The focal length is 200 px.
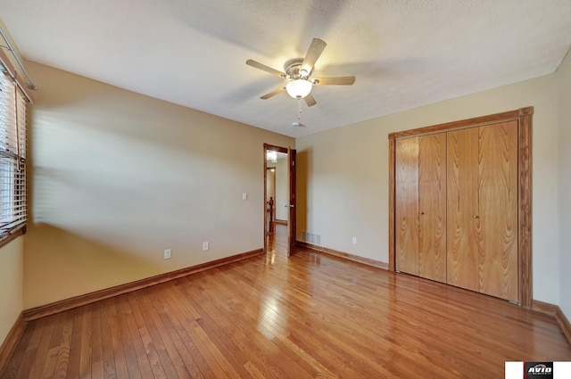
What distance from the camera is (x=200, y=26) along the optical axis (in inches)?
60.2

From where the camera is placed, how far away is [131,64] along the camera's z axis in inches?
79.4

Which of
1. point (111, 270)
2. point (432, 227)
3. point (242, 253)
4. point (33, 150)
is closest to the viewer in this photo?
point (33, 150)

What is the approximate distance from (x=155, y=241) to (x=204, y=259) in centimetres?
80

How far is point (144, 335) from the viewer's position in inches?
70.2

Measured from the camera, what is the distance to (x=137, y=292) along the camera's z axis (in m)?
2.53

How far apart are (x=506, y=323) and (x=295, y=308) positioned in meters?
2.03

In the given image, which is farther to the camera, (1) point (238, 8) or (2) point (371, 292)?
(2) point (371, 292)

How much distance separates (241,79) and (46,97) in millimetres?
1964

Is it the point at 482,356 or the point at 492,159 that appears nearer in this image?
the point at 482,356

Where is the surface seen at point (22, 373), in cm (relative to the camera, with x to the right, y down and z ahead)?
(-183, 128, 142)

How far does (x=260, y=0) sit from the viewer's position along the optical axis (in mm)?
1307

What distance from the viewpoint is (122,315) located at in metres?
2.07

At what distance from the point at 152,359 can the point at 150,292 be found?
1.18 meters

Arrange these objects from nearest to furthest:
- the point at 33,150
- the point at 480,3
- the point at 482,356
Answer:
1. the point at 480,3
2. the point at 482,356
3. the point at 33,150

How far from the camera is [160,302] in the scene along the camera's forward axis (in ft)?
7.55

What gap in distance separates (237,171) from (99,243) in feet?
6.82

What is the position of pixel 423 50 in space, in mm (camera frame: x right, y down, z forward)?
(1191, -1203, 1753)

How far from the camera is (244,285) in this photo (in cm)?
270

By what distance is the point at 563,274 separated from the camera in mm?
1934

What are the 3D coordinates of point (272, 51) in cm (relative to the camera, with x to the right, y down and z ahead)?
(-11, -121, 177)

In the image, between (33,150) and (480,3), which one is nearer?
(480,3)

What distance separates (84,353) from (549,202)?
4.51 metres
